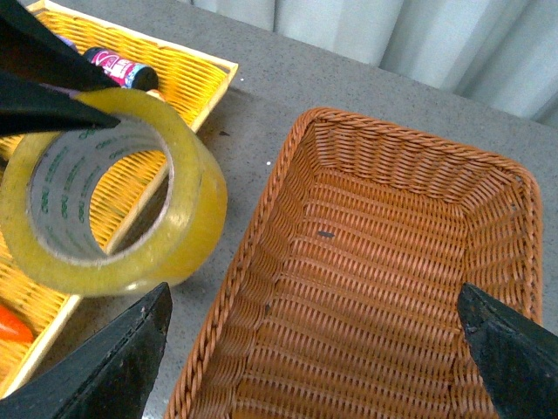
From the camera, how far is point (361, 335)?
306 mm

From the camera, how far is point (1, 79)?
140 mm

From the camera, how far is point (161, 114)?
182 mm

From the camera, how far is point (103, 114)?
178 mm

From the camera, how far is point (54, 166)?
192 mm

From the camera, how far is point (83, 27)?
432 mm

